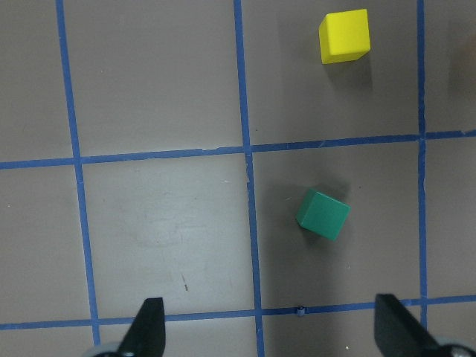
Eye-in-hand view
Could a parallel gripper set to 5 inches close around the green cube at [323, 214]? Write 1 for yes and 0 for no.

1

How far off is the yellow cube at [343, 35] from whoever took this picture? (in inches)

16 inches

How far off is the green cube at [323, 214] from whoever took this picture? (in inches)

17 inches

